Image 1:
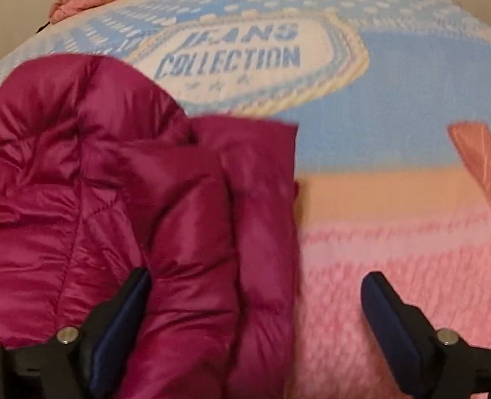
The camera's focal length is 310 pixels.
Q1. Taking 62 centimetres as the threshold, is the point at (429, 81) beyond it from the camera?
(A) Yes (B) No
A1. (B)

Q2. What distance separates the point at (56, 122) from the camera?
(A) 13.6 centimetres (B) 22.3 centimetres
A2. (A)

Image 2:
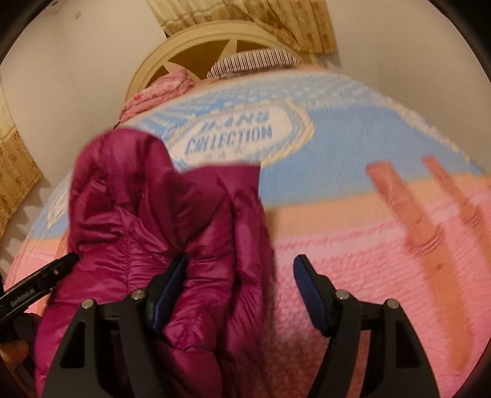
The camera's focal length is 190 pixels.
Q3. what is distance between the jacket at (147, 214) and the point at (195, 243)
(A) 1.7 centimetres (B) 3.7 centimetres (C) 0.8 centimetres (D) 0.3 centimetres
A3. (B)

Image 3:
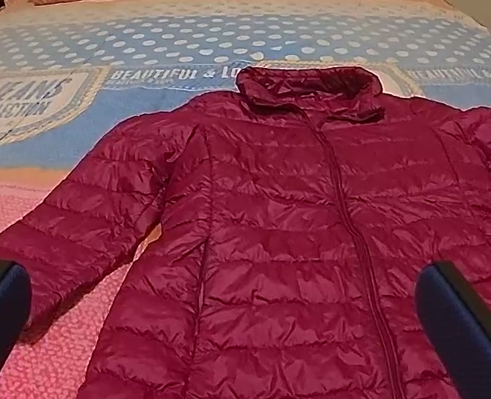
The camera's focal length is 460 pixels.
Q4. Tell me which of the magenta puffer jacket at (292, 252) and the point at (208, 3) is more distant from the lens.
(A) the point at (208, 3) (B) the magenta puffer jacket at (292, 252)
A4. (A)

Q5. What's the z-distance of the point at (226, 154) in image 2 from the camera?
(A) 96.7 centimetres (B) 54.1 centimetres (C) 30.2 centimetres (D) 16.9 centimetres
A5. (C)

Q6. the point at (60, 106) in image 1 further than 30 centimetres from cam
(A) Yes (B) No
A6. (B)

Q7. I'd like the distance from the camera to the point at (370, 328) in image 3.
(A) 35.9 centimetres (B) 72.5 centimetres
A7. (A)

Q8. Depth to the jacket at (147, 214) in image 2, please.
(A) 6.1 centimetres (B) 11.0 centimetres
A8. (B)

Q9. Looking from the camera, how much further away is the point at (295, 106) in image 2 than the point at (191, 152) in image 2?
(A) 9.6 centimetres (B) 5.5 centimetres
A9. (B)

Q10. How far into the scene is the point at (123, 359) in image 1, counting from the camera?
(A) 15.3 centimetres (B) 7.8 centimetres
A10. (B)

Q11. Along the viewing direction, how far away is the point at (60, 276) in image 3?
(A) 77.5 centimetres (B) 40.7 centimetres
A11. (B)

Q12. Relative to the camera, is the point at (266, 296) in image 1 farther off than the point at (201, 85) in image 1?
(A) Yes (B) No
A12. (B)

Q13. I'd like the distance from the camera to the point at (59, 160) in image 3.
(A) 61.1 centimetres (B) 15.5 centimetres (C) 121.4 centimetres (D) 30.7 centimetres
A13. (A)

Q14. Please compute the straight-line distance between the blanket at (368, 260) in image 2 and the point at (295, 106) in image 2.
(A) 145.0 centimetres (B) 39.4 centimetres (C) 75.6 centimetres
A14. (B)

